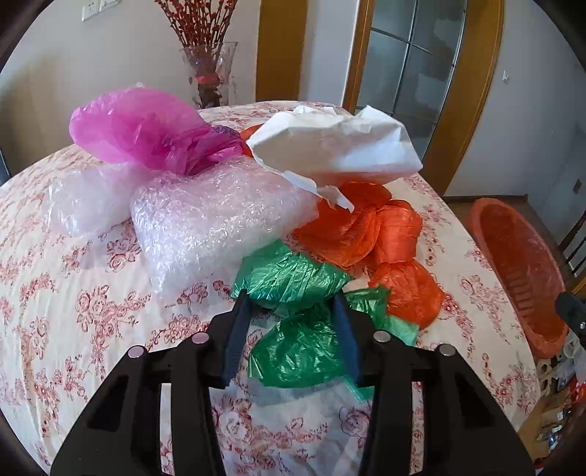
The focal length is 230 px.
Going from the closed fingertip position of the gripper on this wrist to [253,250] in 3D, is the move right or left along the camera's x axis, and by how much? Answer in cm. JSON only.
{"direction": "left", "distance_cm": 2.2}

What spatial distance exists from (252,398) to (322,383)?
0.122ft

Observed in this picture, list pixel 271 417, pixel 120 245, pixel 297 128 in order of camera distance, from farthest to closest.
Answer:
pixel 120 245
pixel 297 128
pixel 271 417

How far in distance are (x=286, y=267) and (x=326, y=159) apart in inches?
2.57

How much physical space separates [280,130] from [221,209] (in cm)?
5.6

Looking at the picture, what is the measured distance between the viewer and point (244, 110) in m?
0.360

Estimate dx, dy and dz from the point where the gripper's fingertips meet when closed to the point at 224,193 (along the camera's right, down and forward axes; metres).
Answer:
(-0.042, -0.063, 0.005)

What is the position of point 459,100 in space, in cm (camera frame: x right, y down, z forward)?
(113.8, -93.7, 99.6)

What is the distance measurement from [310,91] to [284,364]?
916 millimetres

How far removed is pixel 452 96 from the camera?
103.9 centimetres

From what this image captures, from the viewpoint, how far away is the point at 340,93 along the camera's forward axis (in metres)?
0.778

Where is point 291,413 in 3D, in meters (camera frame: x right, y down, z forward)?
(0.000, 0.088, 0.089)

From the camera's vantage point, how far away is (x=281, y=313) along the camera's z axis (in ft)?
0.374

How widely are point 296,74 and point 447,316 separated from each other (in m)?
0.858

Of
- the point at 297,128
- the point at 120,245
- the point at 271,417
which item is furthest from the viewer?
the point at 120,245

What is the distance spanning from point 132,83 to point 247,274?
2.961 feet

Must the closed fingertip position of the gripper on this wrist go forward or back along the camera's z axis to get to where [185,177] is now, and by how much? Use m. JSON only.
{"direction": "forward", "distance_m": 0.026}

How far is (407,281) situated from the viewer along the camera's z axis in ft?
0.420

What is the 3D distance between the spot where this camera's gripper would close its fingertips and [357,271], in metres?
0.051

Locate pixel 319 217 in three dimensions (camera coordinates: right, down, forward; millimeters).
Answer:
(19, -15, 159)

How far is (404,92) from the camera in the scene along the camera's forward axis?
1077mm

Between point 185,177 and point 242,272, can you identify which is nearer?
point 242,272

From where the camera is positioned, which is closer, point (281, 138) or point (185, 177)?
point (281, 138)

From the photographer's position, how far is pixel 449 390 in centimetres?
4.5

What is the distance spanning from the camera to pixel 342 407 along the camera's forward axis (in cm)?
9.2

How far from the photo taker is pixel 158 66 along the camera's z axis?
20.30 inches

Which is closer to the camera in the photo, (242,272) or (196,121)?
(242,272)
